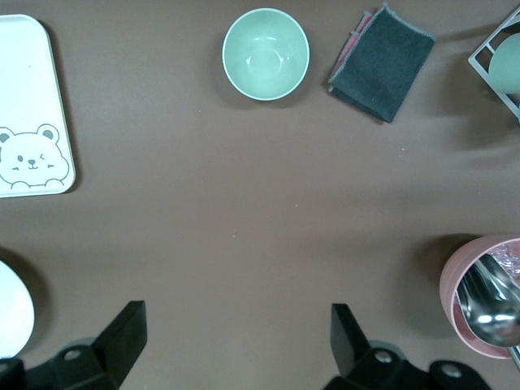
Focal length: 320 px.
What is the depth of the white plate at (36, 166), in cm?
49.1
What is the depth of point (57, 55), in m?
0.48
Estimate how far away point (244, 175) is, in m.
0.52
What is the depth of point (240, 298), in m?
0.56
